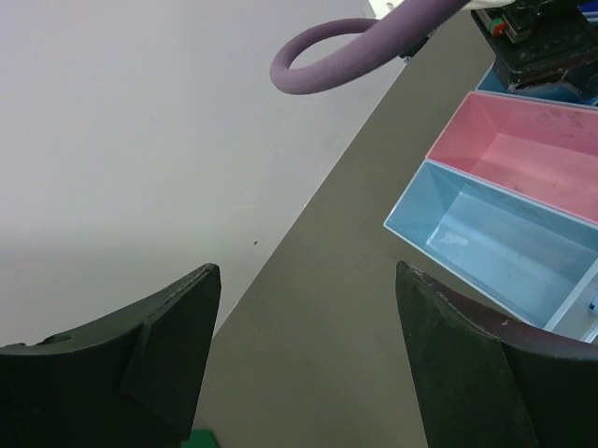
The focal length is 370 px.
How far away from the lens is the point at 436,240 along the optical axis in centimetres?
38.0

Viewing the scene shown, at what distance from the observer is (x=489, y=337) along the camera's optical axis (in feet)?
0.244

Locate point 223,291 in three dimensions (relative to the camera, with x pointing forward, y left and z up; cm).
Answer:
(58.2, 12.8, -10.7)

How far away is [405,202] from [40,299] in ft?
1.533

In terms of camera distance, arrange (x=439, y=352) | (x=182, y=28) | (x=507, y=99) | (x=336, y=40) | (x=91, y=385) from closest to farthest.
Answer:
(x=91, y=385) → (x=439, y=352) → (x=507, y=99) → (x=182, y=28) → (x=336, y=40)

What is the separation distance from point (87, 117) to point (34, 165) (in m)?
0.079

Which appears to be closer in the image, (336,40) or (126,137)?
(126,137)

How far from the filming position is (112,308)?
0.516 metres

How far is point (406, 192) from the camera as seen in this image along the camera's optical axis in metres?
0.343

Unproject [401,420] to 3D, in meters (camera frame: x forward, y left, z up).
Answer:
(0.334, -0.090, -0.181)

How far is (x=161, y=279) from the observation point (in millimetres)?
526

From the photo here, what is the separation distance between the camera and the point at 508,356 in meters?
0.065

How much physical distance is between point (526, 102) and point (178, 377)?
1.040 feet

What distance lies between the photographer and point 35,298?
0.462 m

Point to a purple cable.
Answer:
(346, 56)

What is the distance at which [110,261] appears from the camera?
48.3cm

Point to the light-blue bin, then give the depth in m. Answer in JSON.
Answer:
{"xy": [486, 245], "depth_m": 0.340}

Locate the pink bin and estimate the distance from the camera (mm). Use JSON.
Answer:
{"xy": [537, 149], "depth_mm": 339}

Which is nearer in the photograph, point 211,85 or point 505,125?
point 505,125

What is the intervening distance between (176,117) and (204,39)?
94 millimetres
